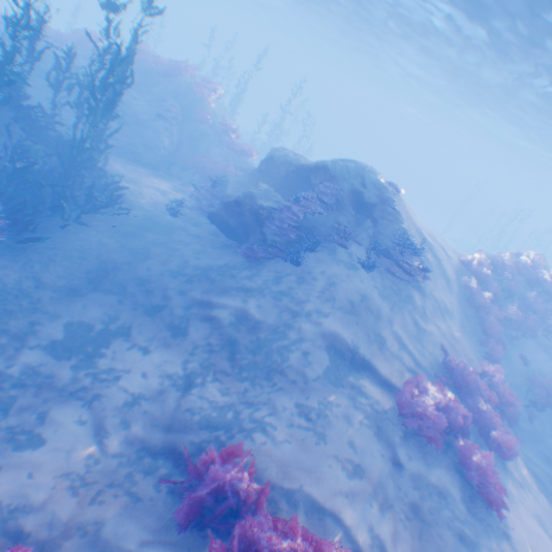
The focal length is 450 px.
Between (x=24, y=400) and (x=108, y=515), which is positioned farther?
(x=24, y=400)

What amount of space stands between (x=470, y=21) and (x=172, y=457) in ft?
70.9

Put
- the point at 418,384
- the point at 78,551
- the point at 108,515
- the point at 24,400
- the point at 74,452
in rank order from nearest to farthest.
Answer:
the point at 78,551, the point at 108,515, the point at 74,452, the point at 24,400, the point at 418,384

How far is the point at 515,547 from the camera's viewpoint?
358 inches

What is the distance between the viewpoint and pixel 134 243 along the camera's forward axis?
12865 millimetres

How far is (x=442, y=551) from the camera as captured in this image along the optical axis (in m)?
8.09

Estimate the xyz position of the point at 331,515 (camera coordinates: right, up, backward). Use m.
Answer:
(0.99, -3.96, -7.79)

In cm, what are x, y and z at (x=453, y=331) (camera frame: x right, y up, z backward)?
(584, -176, -1407)

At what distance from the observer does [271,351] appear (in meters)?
10.2

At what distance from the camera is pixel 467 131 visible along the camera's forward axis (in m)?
52.8

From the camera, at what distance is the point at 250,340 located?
34.0ft

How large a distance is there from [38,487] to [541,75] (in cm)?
2567

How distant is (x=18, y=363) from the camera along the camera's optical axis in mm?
8981

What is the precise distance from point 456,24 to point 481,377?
57.6ft

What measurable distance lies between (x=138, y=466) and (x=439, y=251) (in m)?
12.1

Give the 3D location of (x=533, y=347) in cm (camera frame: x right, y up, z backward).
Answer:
(1004, -277, -1645)

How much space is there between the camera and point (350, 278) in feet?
40.2

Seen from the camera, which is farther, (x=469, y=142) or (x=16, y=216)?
(x=469, y=142)

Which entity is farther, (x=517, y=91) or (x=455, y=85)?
(x=455, y=85)

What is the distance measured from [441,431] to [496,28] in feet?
59.6

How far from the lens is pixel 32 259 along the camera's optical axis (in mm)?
10986

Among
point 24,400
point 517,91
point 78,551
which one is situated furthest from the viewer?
point 517,91

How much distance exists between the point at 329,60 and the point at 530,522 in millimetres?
58299
